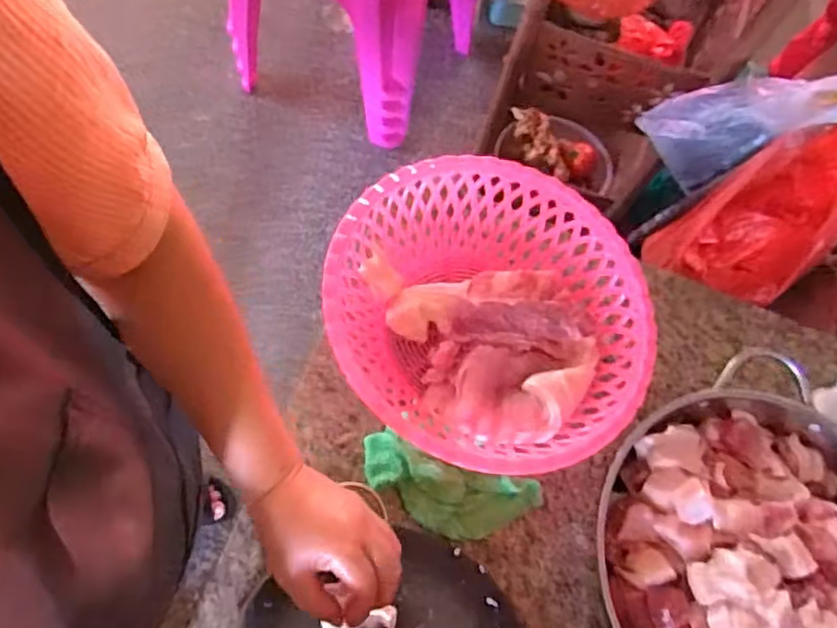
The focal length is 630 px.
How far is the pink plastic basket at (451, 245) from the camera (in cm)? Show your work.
Endpoints: (322, 317), (655, 317)
Actual span: about 32.9 cm
Span in the image = 655 - 322 = 333 px
Depth = focal length * actual span / span in the image = 630 * 32.9 / 333 = 62.2 cm
